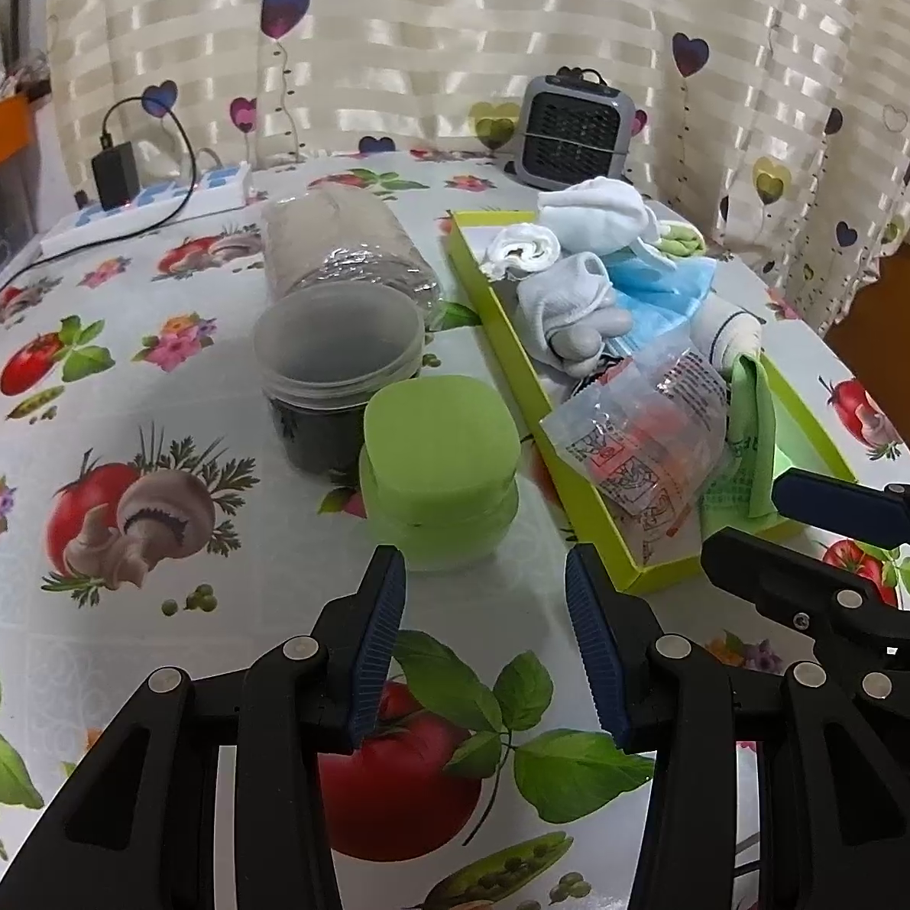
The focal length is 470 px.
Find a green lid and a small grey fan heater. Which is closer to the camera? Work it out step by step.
Green lid: pixel (439, 444), depth ≈ 12.7 cm
Small grey fan heater: pixel (575, 131), depth ≈ 36.8 cm
Comparison: 12.7 < 36.8
Answer: green lid
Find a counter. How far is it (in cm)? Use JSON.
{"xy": [101, 344], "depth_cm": 21.6}
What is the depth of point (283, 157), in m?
0.431
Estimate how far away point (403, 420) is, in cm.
13.1
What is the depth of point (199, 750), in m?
0.056
